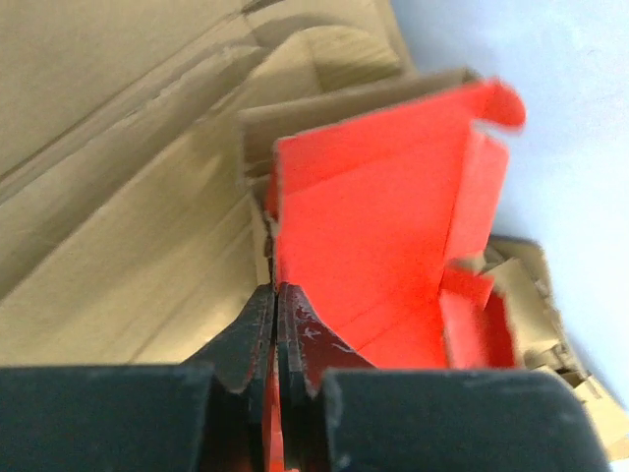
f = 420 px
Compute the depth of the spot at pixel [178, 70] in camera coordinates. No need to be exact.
The spot at pixel [178, 70] is at a depth of 147 mm.
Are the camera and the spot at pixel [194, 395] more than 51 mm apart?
no
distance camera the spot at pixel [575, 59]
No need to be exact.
The camera sees the spot at pixel [575, 59] at a depth of 200 mm.
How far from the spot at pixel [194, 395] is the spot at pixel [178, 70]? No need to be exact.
Between the spot at pixel [178, 70] and the spot at pixel [194, 395], the distance is 141 mm.
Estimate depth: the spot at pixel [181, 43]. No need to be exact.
The camera is separated from the spot at pixel [181, 43] by 146 mm.
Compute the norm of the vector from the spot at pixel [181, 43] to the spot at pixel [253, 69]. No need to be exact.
The spot at pixel [181, 43] and the spot at pixel [253, 69] sit about 27 mm from each other.
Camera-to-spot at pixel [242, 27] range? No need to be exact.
From where the picture was taken, the spot at pixel [242, 27] is about 159 mm away.
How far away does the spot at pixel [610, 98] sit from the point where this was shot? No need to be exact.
The spot at pixel [610, 98] has a depth from the camera of 203 mm.
